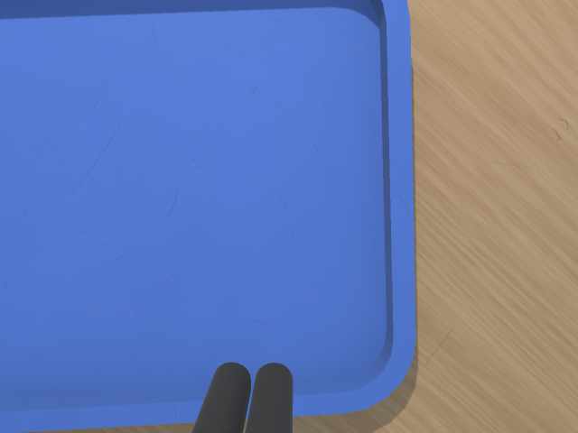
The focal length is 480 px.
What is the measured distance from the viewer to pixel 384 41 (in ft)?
0.51

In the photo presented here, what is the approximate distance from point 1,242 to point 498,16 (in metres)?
0.19

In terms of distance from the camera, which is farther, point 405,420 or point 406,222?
point 405,420

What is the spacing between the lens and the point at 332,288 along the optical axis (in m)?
0.17

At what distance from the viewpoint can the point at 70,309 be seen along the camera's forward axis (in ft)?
0.55

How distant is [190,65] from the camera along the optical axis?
160mm

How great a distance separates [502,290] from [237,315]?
96 mm

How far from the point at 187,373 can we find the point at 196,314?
0.072 feet

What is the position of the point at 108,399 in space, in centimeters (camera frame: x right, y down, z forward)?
(-6.2, 6.3, 16.6)

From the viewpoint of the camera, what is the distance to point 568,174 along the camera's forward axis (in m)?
0.17

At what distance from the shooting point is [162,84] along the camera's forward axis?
0.526 ft

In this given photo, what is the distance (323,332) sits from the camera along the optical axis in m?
0.17

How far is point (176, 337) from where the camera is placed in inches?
6.68

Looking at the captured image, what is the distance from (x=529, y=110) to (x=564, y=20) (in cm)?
3.2

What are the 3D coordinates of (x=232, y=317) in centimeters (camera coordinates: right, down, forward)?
(-2.0, 3.5, 16.9)
